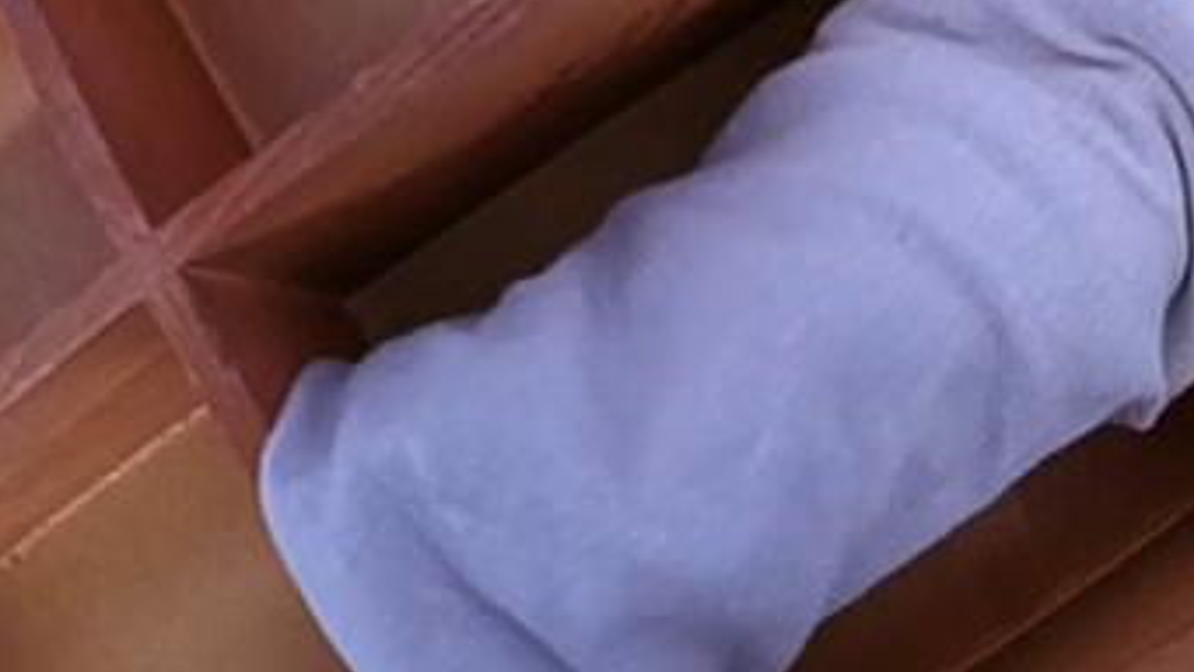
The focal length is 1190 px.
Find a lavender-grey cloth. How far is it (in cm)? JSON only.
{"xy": [975, 232], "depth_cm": 9.0}
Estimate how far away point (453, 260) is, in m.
0.139
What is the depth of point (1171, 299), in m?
0.097
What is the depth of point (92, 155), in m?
0.096
